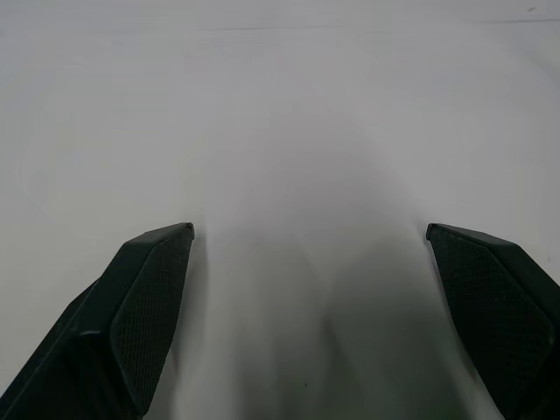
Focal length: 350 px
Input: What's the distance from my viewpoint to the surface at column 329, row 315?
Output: around 9.2 centimeters
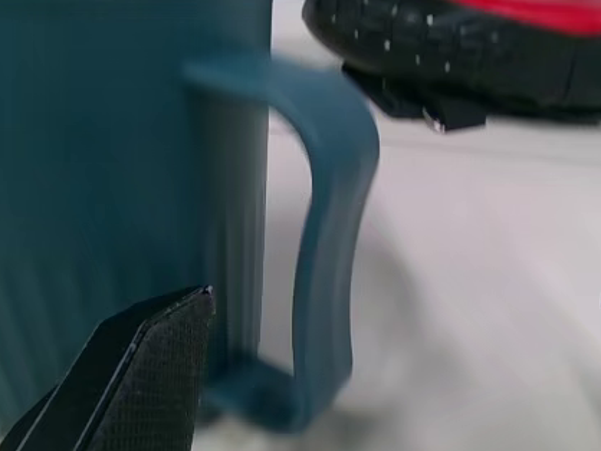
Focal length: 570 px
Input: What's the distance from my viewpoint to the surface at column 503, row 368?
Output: around 15.3 centimeters
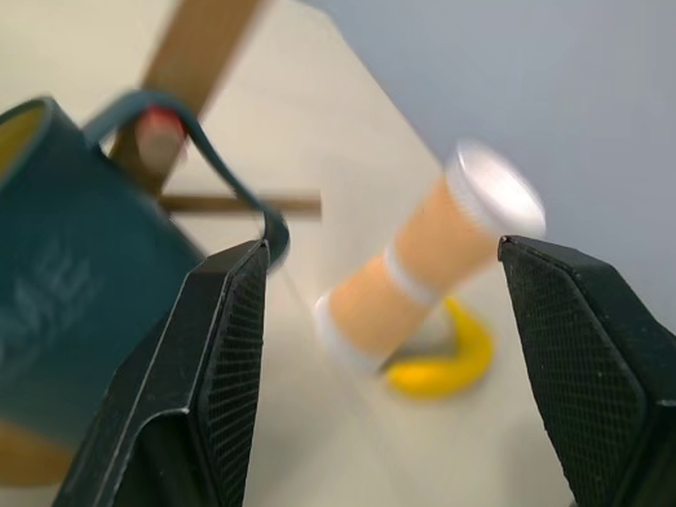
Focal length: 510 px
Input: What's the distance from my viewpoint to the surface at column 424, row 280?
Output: around 30.7 centimeters
